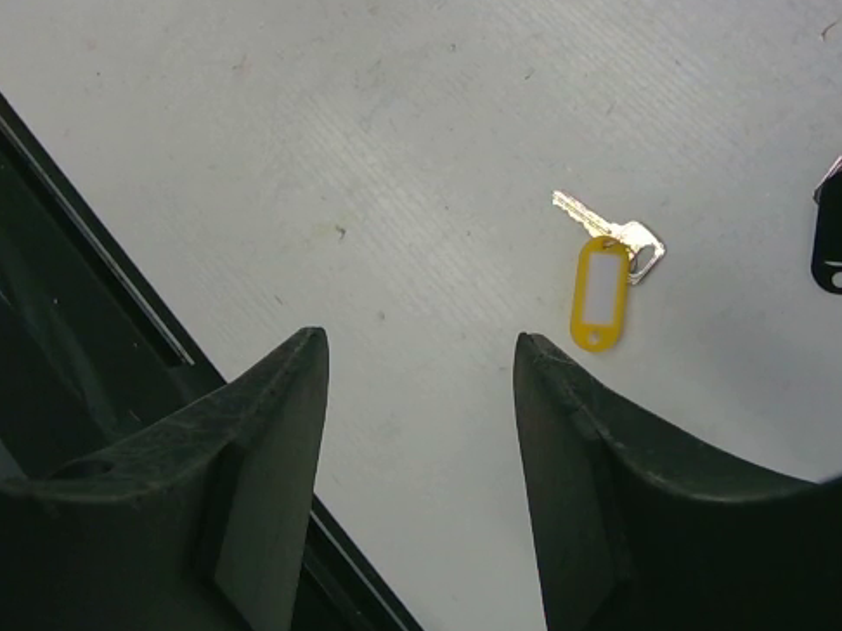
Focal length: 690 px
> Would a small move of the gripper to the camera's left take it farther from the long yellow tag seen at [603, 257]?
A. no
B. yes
B.
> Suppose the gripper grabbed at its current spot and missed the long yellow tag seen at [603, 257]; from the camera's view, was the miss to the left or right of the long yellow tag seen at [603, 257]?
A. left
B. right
A.
